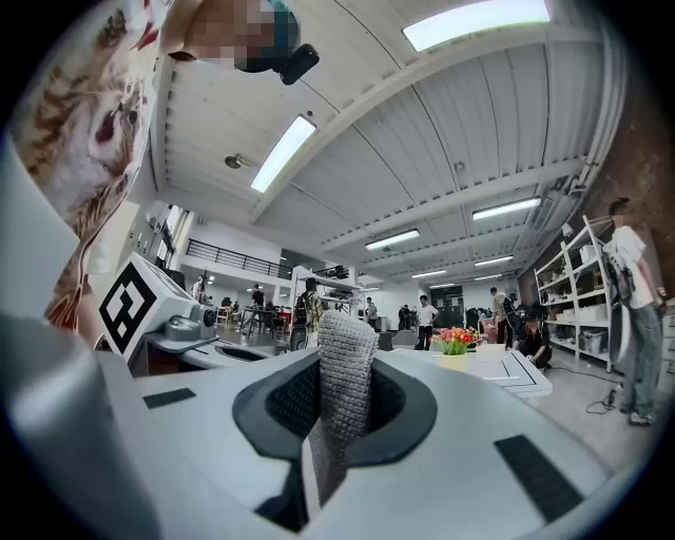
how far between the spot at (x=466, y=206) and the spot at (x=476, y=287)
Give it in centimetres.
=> Somewhere around 395 cm.
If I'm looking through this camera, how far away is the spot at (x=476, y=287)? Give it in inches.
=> Looks like 189 in.
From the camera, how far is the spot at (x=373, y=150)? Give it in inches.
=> Its depth is about 68 in.
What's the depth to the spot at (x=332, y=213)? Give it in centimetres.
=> The camera is 310 cm from the spot at (x=332, y=213).
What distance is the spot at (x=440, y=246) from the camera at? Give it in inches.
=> I'd say 160 in.
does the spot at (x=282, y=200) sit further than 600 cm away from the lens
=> No
